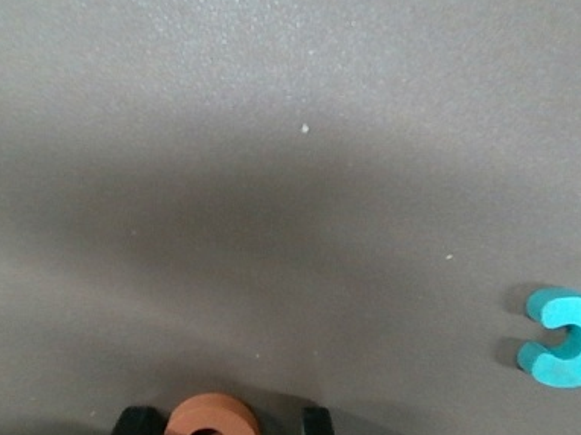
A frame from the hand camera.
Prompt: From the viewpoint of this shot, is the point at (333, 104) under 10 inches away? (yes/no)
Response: Yes

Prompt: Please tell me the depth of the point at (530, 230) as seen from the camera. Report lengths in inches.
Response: 5.9 inches

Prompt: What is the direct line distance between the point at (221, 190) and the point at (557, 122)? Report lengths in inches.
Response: 3.3 inches

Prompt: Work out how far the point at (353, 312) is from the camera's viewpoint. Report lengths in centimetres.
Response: 15.1 centimetres

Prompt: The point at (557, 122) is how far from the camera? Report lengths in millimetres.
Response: 145 millimetres

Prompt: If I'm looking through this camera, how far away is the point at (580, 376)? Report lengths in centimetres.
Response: 15.1 centimetres

